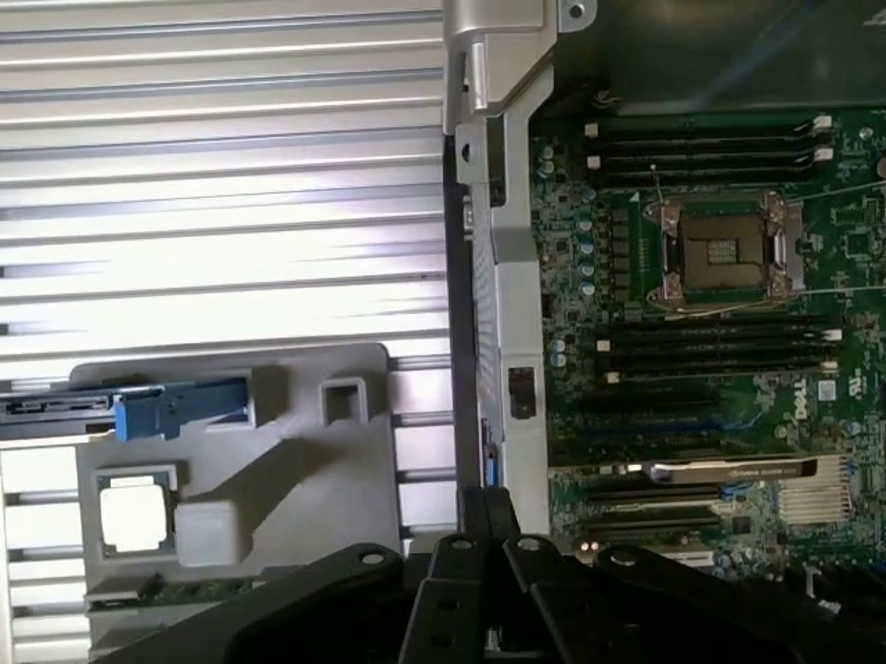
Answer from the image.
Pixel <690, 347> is 0.017 meters above the table.
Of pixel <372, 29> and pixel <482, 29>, pixel <482, 29> is higher.
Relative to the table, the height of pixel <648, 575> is 0.275 meters.
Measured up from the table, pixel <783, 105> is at 0.017 meters.
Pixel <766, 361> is 0.016 meters above the table.
